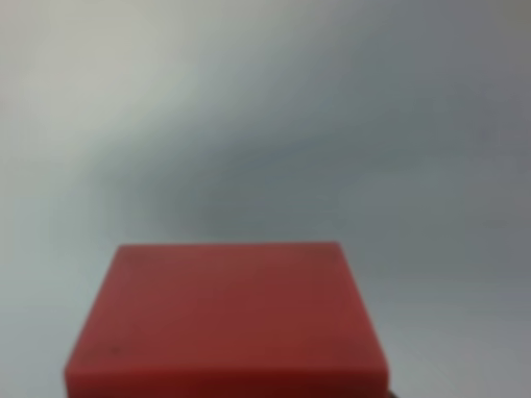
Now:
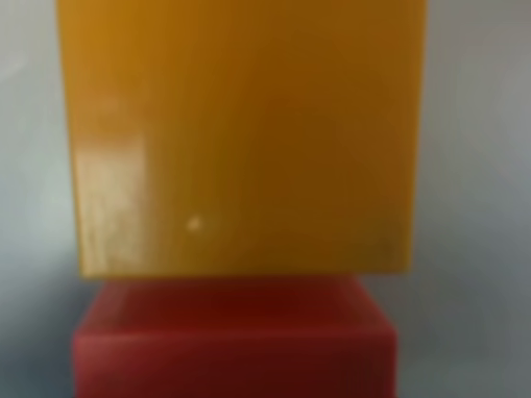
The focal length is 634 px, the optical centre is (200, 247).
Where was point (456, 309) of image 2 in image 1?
out of view
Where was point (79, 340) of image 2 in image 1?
moved
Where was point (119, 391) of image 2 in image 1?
out of view
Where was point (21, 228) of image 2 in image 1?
out of view
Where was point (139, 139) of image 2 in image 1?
out of view
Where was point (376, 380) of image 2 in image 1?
on the gripper
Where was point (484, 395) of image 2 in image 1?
out of view
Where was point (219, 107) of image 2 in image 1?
out of view
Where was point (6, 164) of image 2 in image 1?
out of view
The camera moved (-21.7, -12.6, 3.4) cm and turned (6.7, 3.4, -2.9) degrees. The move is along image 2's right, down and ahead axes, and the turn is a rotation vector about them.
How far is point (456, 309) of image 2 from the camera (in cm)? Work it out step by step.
In image 1: out of view, so can't triangulate
Estimated depth ≈ 11.0 cm
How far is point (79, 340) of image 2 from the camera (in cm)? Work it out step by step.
In image 1: it moved, so can't triangulate
Estimated depth ≈ 8.1 cm
